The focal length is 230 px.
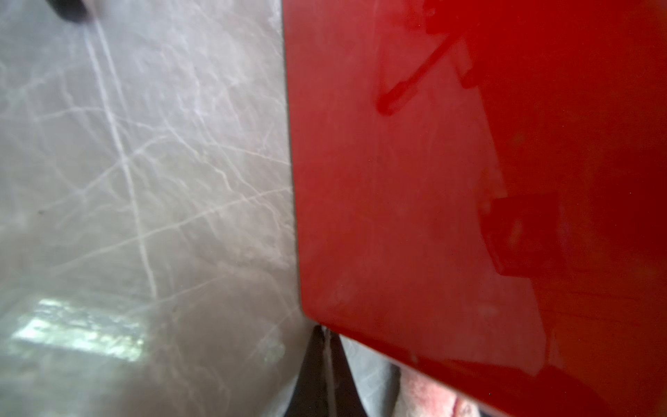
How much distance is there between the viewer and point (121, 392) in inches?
2.66

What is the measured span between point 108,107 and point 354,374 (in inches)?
4.26

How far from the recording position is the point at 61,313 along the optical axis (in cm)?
6.4

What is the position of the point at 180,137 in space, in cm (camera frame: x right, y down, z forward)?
(-5.2, -2.2, 8.3)

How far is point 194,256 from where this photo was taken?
80mm

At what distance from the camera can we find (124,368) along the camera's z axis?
2.69 inches

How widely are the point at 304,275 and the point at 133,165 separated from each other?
0.225 feet

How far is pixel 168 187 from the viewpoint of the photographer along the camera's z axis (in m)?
0.079

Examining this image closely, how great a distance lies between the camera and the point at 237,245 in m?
0.087

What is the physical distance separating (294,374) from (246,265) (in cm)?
4.5

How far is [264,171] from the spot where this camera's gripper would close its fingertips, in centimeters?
6.8

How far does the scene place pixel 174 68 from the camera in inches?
3.33

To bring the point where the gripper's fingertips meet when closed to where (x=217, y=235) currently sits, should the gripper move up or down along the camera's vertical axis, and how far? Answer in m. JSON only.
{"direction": "up", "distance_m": 0.040}

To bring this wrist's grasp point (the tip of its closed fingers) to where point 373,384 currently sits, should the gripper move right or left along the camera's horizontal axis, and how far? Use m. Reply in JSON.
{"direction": "right", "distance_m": 0.022}

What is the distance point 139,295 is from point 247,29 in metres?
0.104

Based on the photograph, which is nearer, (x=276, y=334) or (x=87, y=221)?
(x=87, y=221)

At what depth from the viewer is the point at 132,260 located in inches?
2.85

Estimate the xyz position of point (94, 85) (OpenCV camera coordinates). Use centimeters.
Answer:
(-7.3, -3.5, 7.3)

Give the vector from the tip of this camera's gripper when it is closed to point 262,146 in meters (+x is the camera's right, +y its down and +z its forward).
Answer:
(-0.026, -0.073, 0.002)

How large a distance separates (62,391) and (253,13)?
13.7cm

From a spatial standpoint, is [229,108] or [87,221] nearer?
[87,221]

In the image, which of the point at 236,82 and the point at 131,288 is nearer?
the point at 131,288

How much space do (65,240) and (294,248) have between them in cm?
6.9

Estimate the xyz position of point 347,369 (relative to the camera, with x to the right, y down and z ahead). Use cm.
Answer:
(0.6, 4.7, 7.1)

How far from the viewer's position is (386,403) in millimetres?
110
